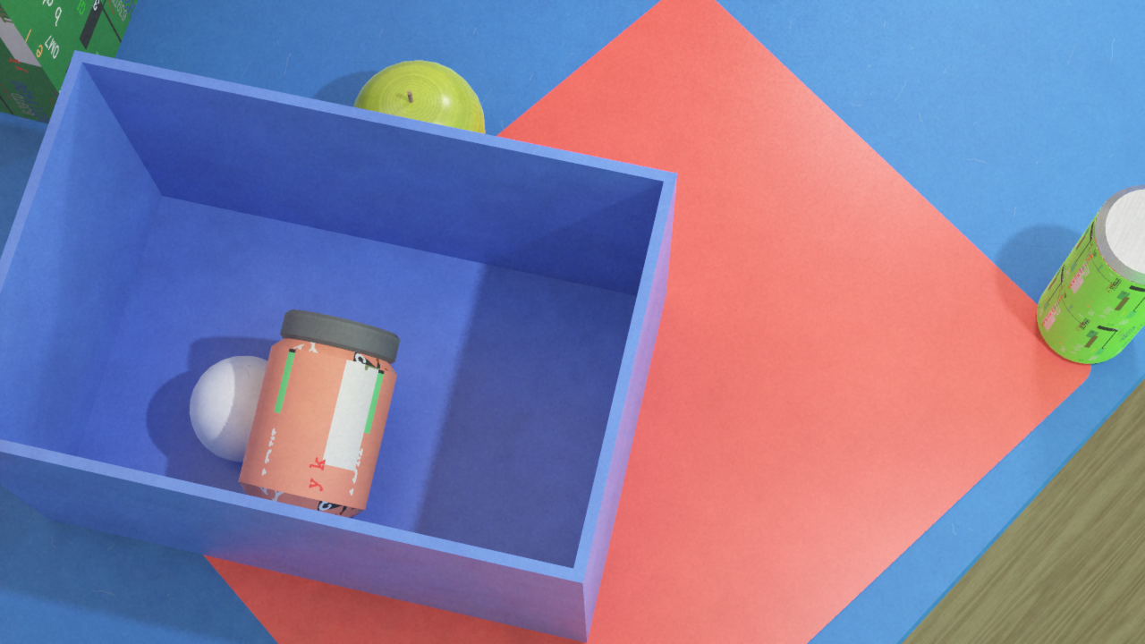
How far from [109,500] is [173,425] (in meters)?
0.122

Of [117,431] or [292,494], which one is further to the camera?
[117,431]

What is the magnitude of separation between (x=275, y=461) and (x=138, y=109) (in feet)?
0.637

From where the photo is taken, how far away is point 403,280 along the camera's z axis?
39.77 inches

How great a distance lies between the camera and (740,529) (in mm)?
964

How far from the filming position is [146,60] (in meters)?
1.063

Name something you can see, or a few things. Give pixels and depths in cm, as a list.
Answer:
- can [1099,284]: 89.2 cm

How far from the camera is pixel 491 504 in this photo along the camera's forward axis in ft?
3.175

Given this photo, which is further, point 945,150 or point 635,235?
point 945,150

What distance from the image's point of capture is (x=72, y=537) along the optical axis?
970mm

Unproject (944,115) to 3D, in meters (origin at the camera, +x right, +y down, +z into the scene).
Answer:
(0.216, -0.120, 1.042)

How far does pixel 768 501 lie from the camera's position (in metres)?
0.968

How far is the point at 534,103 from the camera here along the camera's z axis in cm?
104.9

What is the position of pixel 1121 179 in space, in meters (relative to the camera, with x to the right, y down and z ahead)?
(0.314, -0.082, 1.027)

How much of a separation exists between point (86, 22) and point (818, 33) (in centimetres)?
42.3

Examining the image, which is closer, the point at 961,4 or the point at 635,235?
the point at 635,235

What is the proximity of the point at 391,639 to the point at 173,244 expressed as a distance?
25.9 cm

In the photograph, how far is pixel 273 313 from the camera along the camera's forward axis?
100.5cm
